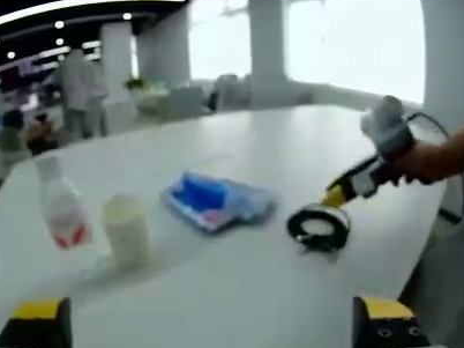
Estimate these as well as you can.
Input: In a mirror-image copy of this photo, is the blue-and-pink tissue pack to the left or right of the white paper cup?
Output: left
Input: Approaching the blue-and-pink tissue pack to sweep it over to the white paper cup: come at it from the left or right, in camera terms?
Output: right
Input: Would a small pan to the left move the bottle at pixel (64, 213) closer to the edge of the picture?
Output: no
